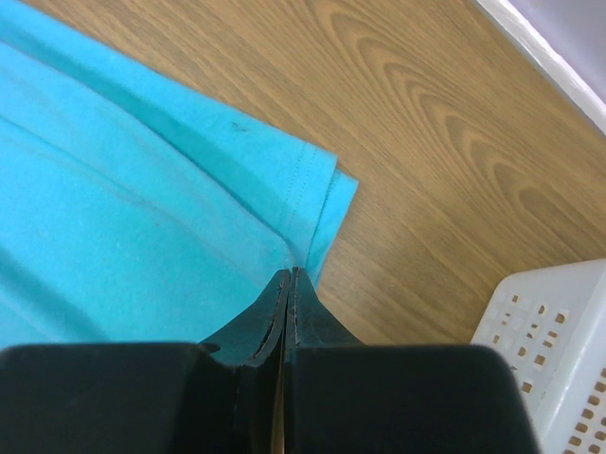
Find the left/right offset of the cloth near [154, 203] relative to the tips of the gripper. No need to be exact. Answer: Best guess: 7 cm to the left.
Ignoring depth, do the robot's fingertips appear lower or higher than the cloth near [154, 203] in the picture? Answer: In the picture, the robot's fingertips appear lower than the cloth near [154, 203].
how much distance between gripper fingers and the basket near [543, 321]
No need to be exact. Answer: The gap is 11 cm.
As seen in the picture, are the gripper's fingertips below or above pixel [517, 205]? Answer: In the picture, the gripper's fingertips are below pixel [517, 205].
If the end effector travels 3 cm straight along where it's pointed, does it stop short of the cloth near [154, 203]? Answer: Yes
